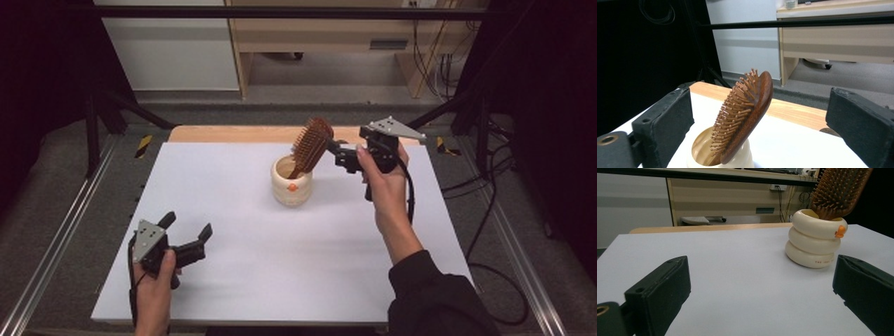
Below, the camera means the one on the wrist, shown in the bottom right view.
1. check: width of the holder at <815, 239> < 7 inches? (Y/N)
Y
